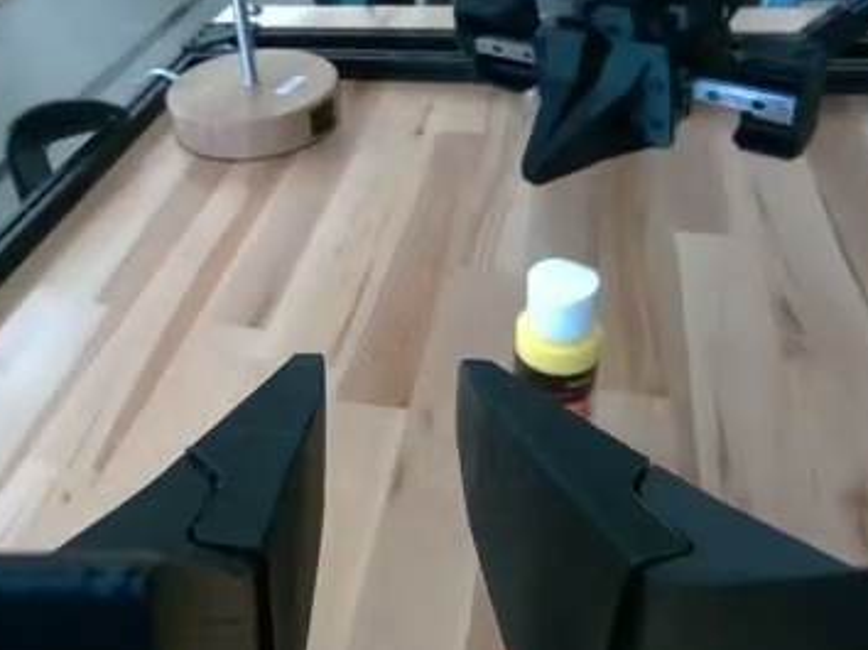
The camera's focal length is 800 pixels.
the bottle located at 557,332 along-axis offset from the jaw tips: 185 millimeters
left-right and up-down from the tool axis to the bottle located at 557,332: right: 81 millimeters, then down: 73 millimeters
